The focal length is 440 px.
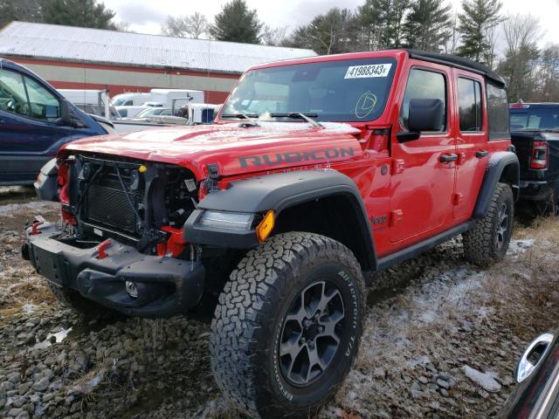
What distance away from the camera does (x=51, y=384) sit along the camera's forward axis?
2514 mm

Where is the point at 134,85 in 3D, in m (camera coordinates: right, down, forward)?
(-10.77, -9.15, 32.38)

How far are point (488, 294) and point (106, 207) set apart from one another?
3.27 metres

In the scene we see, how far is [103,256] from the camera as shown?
223 centimetres

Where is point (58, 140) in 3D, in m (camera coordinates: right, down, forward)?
(-3.37, -1.04, 6.65)

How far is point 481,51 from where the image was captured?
39.0 m

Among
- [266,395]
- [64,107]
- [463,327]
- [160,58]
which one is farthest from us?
[160,58]

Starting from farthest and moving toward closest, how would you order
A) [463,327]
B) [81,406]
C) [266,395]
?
1. [463,327]
2. [81,406]
3. [266,395]

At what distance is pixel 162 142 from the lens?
2414 millimetres

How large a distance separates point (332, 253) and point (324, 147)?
671 millimetres

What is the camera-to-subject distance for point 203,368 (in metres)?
2.70

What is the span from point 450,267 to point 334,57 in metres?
2.54

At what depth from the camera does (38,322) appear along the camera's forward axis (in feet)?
10.4

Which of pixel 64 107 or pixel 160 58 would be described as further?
pixel 160 58

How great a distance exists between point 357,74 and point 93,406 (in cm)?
271

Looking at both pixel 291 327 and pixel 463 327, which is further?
pixel 463 327

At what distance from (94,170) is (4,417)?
139cm

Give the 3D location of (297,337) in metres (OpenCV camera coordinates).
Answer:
(0.09, 0.64, 2.20)

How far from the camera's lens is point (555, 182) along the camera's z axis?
249 inches

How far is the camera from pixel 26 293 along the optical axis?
359cm

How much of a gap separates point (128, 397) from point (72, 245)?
0.93 meters

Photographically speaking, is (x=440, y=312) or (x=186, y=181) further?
(x=440, y=312)

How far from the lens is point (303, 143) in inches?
99.2
